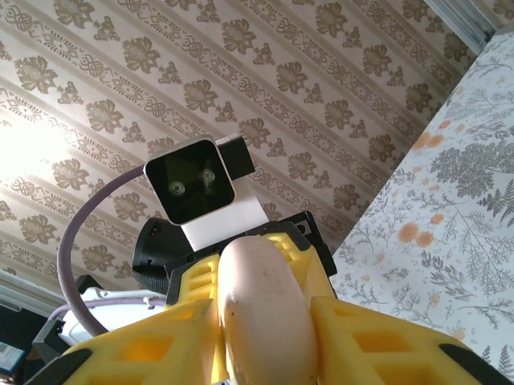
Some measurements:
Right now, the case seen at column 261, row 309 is 16 millimeters from the gripper tips.
